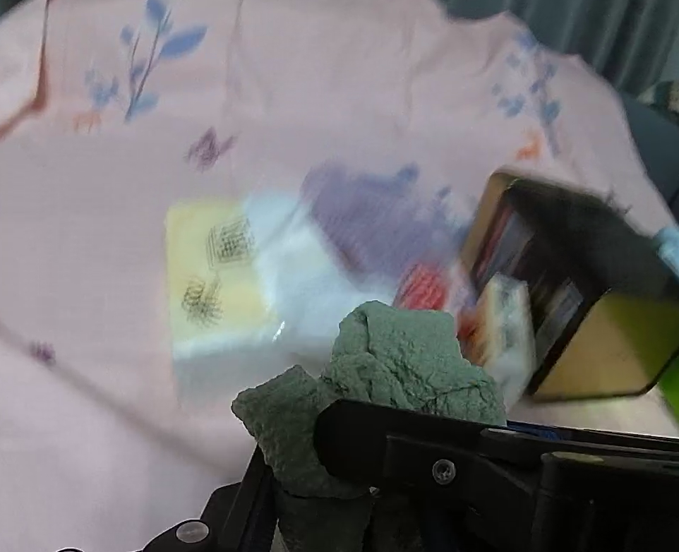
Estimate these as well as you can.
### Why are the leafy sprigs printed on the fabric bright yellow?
They're blue, not yellow.

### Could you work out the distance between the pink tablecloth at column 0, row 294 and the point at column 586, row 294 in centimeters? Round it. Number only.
36

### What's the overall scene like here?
The view looks down on a pale pink fabric printed with plants and small animals, with a yellow-and-white package and a black-and-tan box resting on it. In the foreground, black gripper jaws hold something soft, wrinkled and grey-green. The picture is somewhat blurry, and grey folds of fabric show in the top right corner.

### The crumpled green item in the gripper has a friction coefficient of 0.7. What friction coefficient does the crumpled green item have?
0.7

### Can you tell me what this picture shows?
A black gripper holds a crumpled grey-green item above a pale pink printed fabric with a few packages and a dark box on it.

